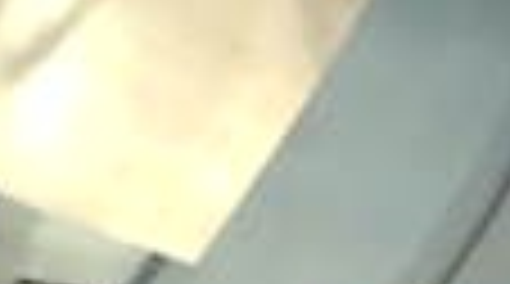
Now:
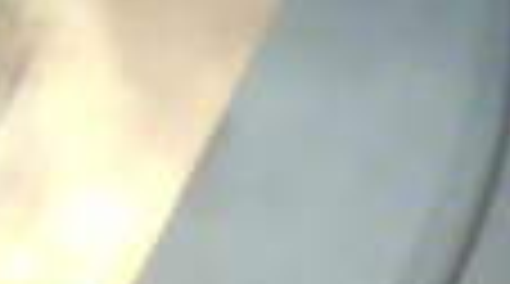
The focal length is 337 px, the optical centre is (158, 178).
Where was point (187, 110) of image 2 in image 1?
[328, 35]
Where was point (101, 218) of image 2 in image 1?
[275, 89]
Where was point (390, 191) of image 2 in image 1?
[448, 141]
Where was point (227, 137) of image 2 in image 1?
[318, 88]
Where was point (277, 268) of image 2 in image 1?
[352, 195]
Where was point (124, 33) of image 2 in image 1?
out of view
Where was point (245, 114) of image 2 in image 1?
[336, 71]
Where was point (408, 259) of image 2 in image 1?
[457, 194]
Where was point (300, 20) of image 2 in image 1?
out of view
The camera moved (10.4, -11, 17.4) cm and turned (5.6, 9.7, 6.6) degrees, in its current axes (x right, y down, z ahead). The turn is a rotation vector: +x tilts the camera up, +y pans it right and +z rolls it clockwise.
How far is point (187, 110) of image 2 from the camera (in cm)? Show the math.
In image 1: (328, 35)
Lens distortion: too large to triangulate
Depth ≈ 25.5 cm
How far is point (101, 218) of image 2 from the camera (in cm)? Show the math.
In image 1: (275, 89)
Lens distortion: too large to triangulate
Depth ≈ 24.4 cm
